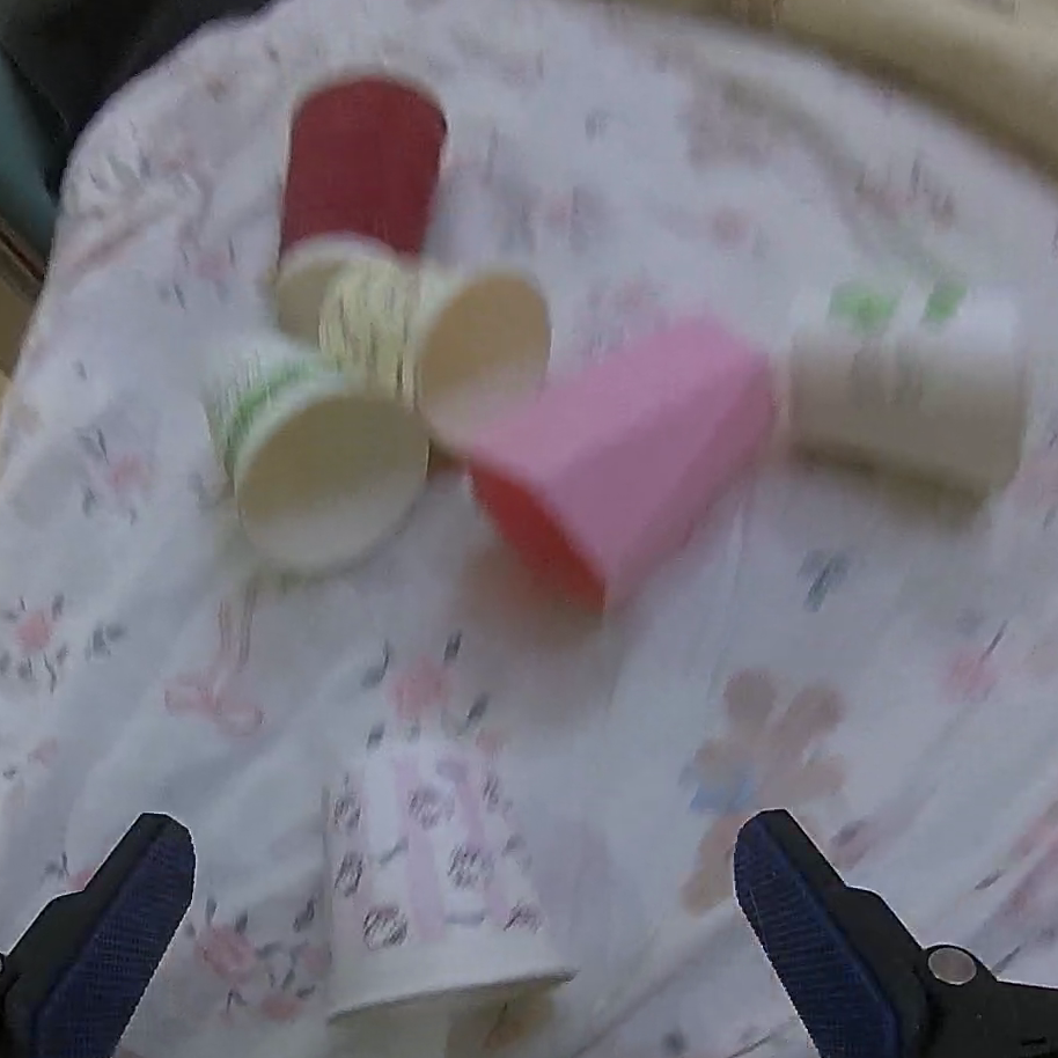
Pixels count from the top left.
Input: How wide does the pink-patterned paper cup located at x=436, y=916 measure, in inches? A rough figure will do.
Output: 2 in.
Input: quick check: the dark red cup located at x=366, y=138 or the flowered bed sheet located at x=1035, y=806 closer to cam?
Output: The flowered bed sheet.
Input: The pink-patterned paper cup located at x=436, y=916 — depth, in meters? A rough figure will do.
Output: 0.16 m.
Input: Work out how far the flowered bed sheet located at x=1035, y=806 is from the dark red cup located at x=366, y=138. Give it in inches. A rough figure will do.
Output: 15 in.
